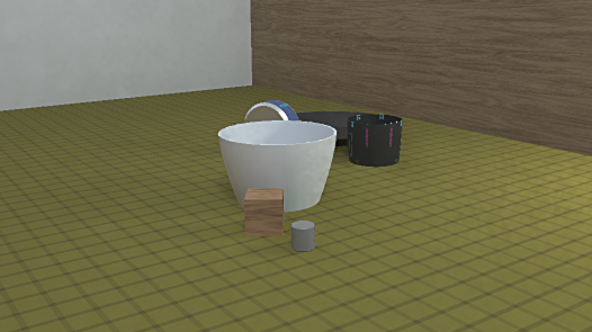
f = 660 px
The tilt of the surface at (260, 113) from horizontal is 89°.
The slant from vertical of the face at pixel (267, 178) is 14°.
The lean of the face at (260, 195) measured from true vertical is 88°.
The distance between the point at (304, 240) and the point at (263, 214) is 0.062 meters.
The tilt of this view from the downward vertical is 75°.
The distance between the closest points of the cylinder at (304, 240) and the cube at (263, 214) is 0.028 meters.
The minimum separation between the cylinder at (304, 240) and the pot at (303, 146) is 0.087 meters.
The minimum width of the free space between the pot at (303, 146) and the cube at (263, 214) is 0.021 meters.
